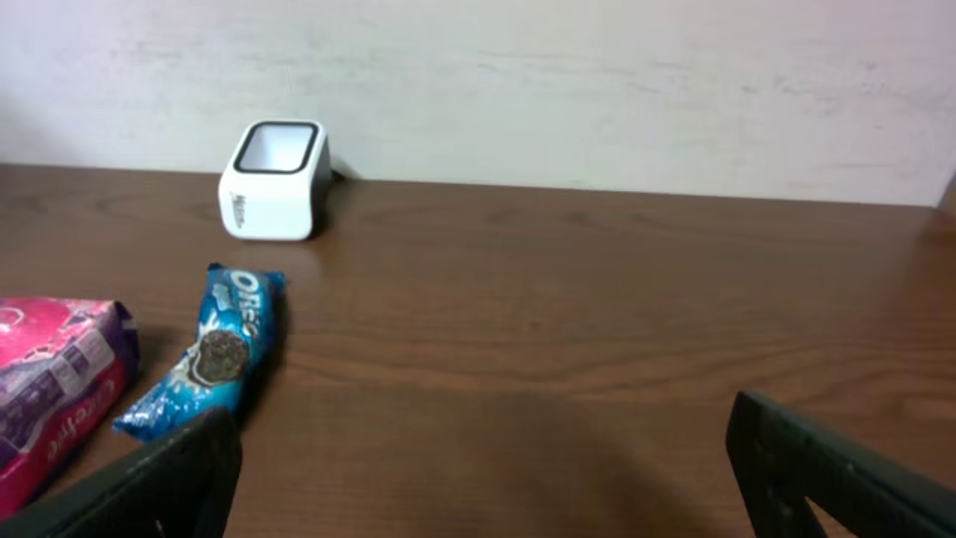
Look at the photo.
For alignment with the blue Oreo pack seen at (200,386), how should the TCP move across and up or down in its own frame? left: 15.4 cm / down: 10.2 cm
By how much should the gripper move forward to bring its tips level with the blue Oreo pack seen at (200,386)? roughly 14.5 cm
